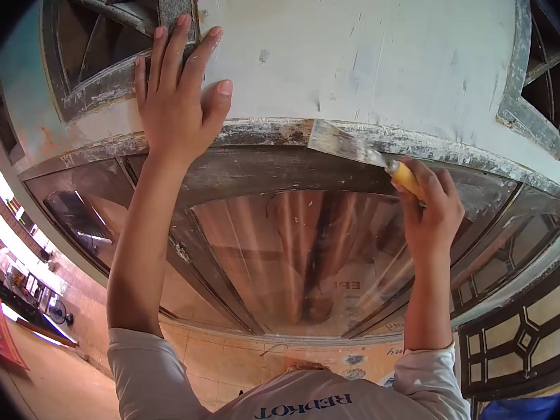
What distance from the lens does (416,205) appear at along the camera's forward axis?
0.21 meters

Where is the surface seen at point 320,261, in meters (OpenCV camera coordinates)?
(0.210, 0.270, 1.084)

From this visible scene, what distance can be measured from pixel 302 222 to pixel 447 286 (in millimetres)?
526

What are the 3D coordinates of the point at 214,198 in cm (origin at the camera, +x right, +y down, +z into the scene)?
(-10.7, -1.9, 33.9)

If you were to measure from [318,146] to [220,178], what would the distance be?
6.82 inches

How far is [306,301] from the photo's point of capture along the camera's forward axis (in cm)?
154.9

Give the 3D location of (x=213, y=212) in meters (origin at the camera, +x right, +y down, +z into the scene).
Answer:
(-0.226, 0.009, 0.710)

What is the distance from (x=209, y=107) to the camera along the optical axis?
0.19 metres

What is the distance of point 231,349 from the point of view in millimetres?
1663

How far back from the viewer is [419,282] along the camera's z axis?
24.4cm

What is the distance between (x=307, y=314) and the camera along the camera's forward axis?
1649mm

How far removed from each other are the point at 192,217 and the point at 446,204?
1.359 feet

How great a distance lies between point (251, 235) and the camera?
813 millimetres

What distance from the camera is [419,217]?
0.21m

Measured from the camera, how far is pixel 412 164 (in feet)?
0.65
